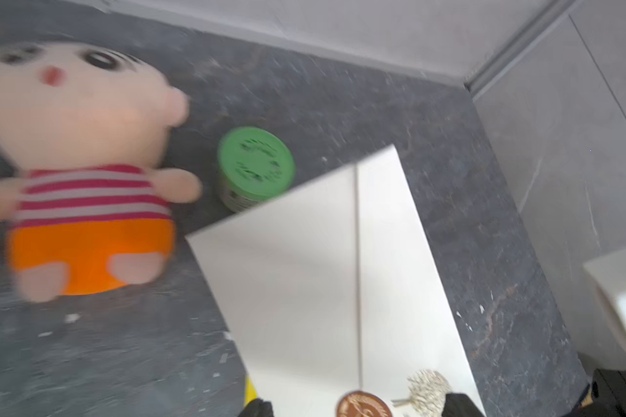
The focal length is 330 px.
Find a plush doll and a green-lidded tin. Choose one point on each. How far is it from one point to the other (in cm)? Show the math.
Plush doll: pixel (77, 155), depth ≈ 22.1 cm
Green-lidded tin: pixel (255, 164), depth ≈ 30.7 cm
Offset across the image ≈ 9.3 cm
Depth offset = 30.7 - 22.1 = 8.6 cm
Straight-line distance = sqrt(offset across the image^2 + depth offset^2) = sqrt(9.3^2 + 8.6^2) = 12.7 cm
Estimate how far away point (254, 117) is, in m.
0.387
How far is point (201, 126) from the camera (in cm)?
34.8
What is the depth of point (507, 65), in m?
0.631
